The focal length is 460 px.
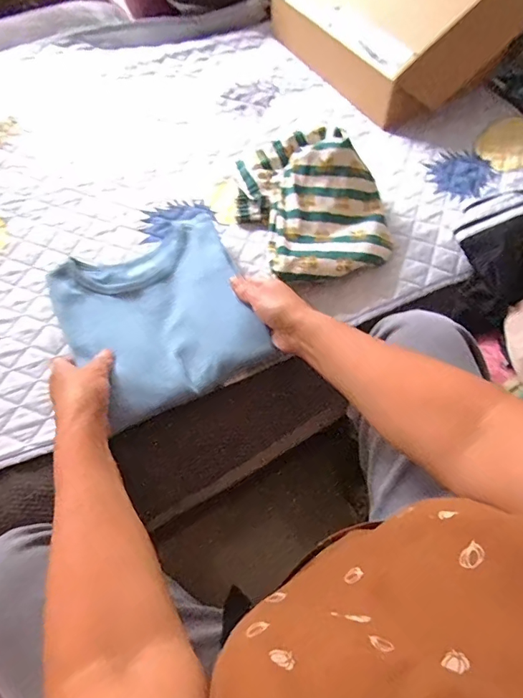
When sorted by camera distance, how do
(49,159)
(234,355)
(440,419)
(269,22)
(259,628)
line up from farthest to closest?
(269,22) → (49,159) → (234,355) → (440,419) → (259,628)

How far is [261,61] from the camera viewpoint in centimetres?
87.9

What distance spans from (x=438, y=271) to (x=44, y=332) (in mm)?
543

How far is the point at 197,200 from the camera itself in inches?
28.28

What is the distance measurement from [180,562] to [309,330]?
31.9 cm

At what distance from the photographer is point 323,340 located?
1.586 ft

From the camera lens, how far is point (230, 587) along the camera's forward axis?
556 mm

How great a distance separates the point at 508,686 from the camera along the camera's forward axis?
0.659 feet

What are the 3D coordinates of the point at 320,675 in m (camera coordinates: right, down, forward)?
(0.032, 0.177, 0.250)

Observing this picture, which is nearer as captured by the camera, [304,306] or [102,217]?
[304,306]

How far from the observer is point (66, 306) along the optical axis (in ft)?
1.944

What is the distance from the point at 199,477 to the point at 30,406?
22.2 centimetres

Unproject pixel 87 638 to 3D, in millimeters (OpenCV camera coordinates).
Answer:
(-114, 189, 301)

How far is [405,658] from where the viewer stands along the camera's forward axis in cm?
24.4

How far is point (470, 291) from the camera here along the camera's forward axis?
64.4cm

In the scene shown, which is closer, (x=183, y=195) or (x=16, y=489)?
(x=16, y=489)

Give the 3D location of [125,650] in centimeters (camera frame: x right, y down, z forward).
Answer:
(-8.9, 19.6, 29.9)

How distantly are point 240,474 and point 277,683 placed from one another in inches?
13.84

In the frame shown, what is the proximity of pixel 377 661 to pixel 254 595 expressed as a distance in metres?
0.345

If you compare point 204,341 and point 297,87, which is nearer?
point 204,341

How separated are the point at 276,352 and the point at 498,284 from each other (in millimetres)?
333

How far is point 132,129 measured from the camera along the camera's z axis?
0.798 m

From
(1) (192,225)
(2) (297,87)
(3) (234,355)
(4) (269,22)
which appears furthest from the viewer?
(4) (269,22)
